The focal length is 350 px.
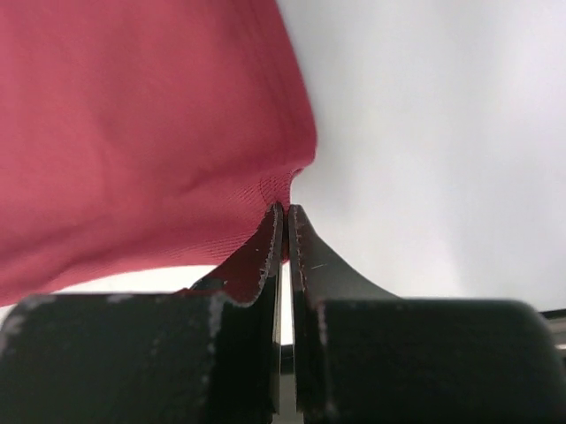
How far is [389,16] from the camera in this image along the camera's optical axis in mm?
147

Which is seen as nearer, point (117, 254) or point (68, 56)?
point (68, 56)

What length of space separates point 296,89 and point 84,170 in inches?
5.55

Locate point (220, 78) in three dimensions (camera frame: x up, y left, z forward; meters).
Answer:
(0.068, 0.033, 0.171)

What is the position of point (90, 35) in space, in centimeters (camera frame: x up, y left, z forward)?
(8.8, 9.7, 16.8)

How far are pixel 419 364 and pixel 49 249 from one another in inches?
11.09

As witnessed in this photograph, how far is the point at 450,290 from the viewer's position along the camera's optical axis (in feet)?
0.666

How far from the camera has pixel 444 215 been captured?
0.182 metres

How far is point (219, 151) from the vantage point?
0.187 meters

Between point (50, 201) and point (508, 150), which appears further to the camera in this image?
point (50, 201)

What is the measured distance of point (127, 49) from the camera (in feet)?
0.561

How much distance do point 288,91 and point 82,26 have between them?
0.342 feet

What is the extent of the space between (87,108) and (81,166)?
0.126 feet

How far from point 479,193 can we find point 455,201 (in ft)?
0.040

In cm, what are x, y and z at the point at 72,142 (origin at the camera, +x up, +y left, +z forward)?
(4.3, 12.8, 20.4)

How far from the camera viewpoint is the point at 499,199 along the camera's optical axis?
0.173 metres

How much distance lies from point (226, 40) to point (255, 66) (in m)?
0.017

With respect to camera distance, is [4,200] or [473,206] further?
[4,200]

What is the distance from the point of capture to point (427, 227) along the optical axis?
0.616 feet

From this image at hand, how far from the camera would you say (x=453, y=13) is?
14.2 cm

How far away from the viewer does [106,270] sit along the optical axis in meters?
0.238
